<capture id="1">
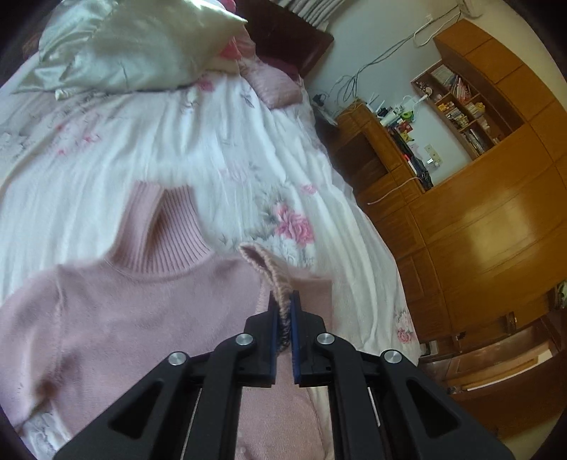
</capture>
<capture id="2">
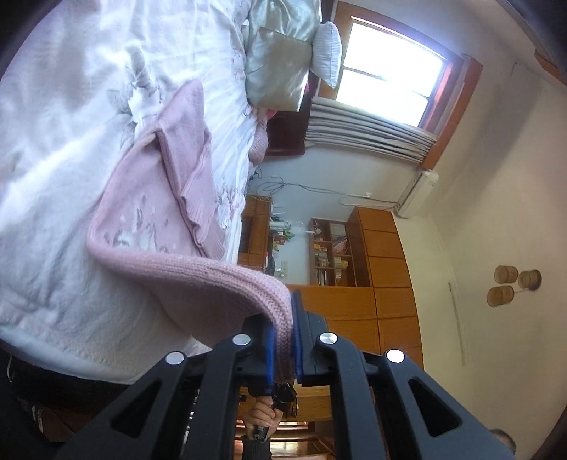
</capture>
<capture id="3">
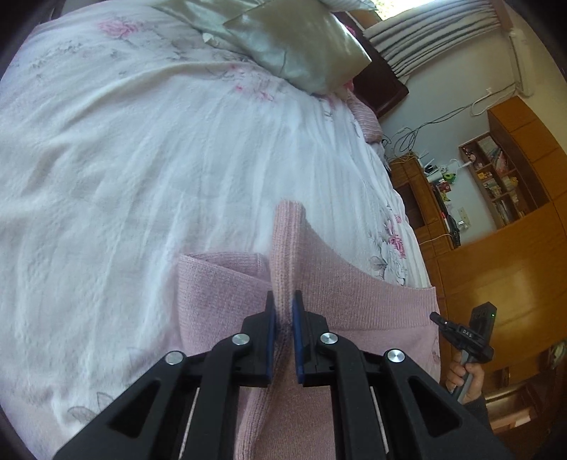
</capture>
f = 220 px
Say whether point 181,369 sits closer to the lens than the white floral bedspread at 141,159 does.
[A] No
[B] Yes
B
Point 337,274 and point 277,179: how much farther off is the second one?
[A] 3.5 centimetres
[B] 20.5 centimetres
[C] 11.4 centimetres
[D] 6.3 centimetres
C
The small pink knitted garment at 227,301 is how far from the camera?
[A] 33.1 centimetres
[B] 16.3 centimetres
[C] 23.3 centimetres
B
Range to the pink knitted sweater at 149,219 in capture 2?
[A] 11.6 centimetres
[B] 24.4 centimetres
B
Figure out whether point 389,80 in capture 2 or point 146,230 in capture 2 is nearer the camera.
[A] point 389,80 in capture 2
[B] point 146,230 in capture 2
B
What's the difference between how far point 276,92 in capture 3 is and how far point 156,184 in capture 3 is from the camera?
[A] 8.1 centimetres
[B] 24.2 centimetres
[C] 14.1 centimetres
B
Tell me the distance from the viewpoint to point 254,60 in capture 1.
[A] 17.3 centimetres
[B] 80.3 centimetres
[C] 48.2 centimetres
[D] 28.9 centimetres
B
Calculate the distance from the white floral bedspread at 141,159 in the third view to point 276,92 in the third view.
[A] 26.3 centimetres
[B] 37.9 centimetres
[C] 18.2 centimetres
B
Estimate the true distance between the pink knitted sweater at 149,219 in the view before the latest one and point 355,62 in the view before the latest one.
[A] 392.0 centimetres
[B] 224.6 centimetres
B
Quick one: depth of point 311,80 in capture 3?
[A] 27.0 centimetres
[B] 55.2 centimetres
B
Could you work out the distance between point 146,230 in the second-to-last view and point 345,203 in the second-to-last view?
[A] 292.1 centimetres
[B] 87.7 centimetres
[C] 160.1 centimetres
A
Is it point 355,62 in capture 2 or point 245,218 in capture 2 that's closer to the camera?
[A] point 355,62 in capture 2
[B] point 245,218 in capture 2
A
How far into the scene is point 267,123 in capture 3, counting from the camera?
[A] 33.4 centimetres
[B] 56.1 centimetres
A
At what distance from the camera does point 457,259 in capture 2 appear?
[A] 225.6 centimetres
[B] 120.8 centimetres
A
